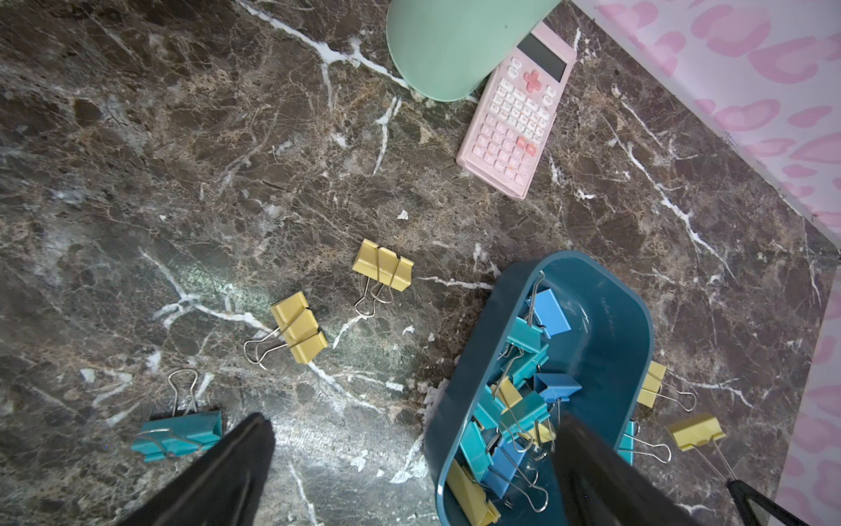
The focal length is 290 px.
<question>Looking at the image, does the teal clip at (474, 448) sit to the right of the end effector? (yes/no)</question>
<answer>yes</answer>
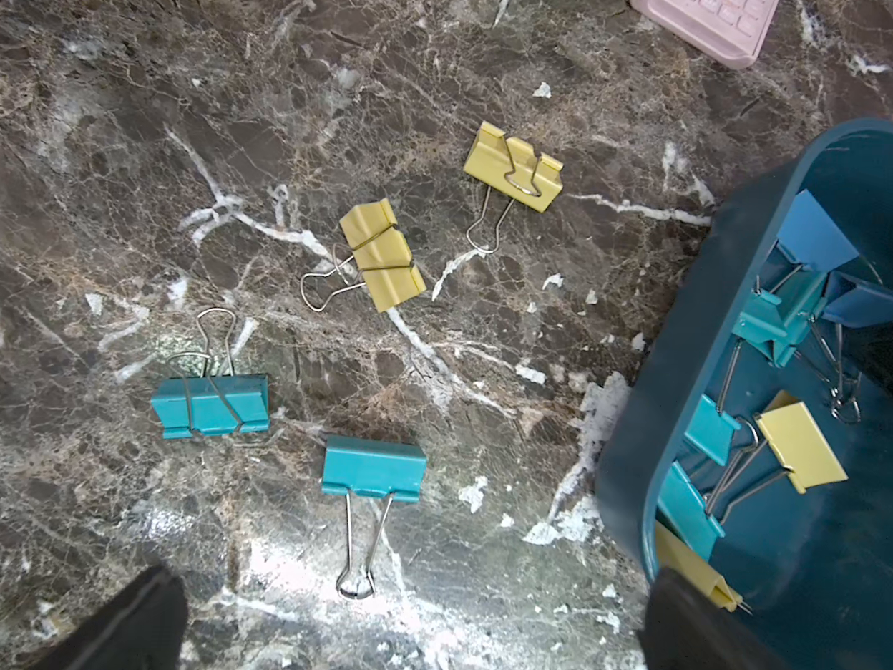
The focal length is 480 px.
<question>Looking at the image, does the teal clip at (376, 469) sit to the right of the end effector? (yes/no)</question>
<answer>no</answer>
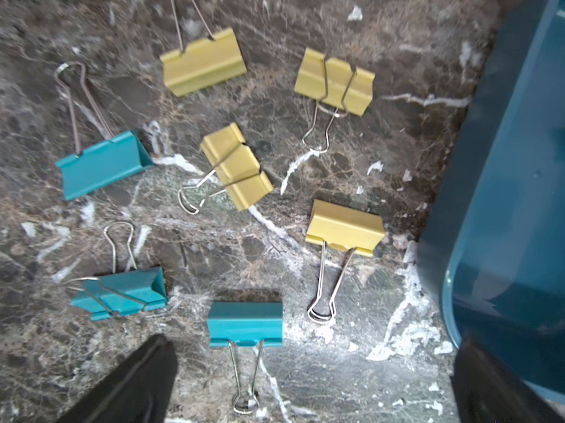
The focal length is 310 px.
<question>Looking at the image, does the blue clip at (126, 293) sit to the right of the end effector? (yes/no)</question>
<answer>no</answer>
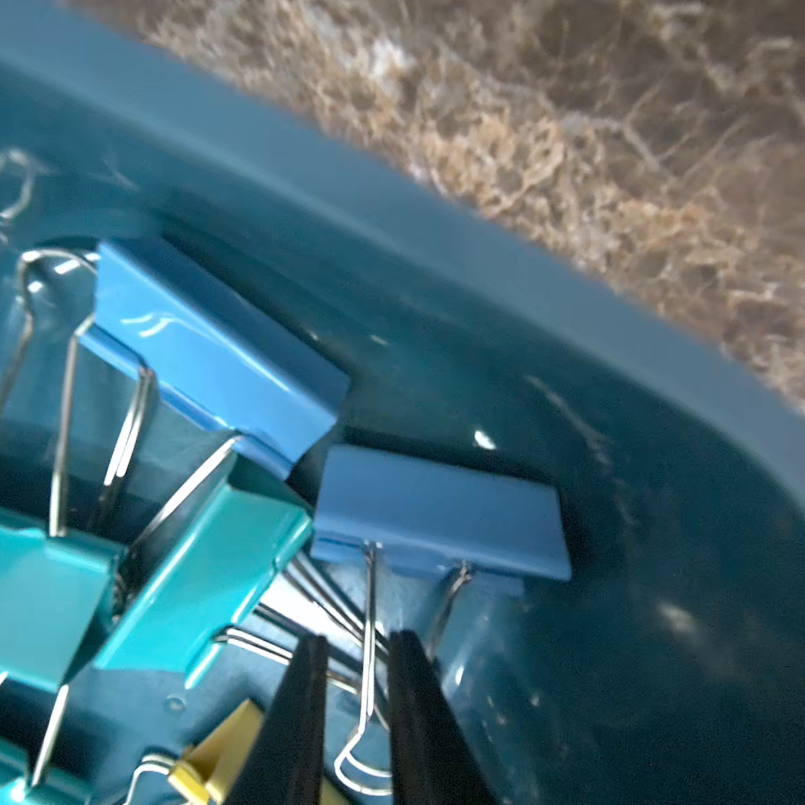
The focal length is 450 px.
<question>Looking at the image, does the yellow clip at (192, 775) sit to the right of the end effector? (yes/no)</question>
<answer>no</answer>
